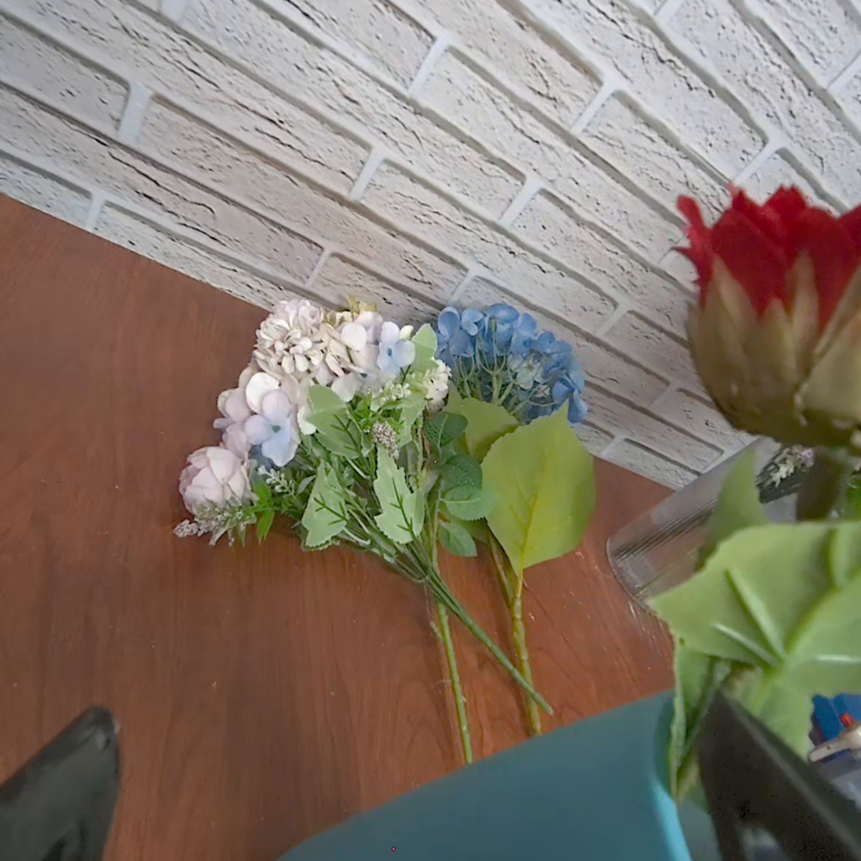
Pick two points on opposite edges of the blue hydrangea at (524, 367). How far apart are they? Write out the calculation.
Real size ≈ 14.8 cm
Edge pixels: (436, 327), (583, 395)
Apparent size = √((583 - 436)² + (395 - 327)²) = 162 px
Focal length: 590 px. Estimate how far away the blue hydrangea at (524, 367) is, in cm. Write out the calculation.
Depth = focal length × real size / apparent size = 590 × 14.8 / 162 = 53.9 cm
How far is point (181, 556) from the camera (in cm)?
33.6
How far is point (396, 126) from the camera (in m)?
0.472
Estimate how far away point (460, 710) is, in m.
0.360
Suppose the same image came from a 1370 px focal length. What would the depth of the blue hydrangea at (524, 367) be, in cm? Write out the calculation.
Depth = focal length × real size / apparent size = 1370 × 14.8 / 162 = 125.2 cm
